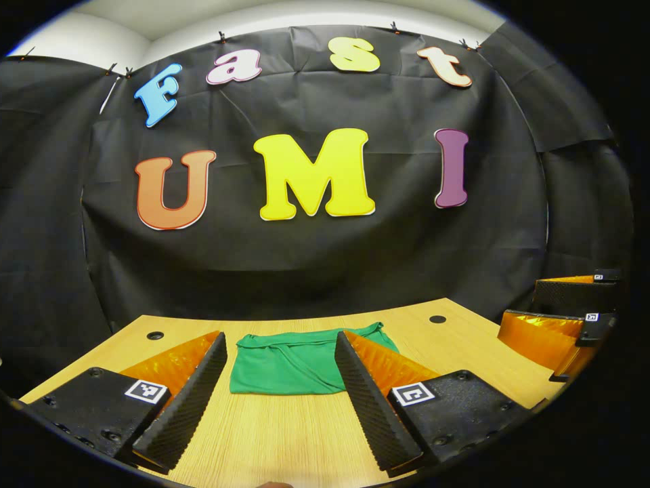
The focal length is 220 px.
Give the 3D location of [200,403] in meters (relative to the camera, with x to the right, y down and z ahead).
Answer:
(-0.050, 0.082, 0.059)

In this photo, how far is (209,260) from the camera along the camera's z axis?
20.78 inches

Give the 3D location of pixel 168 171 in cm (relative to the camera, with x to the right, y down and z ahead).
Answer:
(-44.7, -25.1, 48.4)

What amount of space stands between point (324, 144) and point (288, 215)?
0.241 metres

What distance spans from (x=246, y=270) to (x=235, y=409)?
398mm

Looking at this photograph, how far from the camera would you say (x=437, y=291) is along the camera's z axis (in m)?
0.689

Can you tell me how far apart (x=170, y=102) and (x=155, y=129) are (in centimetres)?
12.0

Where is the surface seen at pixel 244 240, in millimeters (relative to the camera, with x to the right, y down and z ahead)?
(-210, -10, 536)

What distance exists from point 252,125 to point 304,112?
14.9cm

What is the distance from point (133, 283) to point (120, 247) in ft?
0.494

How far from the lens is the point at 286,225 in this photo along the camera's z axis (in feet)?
1.786

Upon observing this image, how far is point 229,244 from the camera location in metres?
0.531

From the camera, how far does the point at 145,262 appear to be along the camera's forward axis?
50.0cm

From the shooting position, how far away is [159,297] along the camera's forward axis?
1.721ft

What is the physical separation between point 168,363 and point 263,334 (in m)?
0.522

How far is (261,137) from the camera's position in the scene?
502mm

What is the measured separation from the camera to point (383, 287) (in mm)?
627

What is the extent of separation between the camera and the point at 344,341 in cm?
12.0
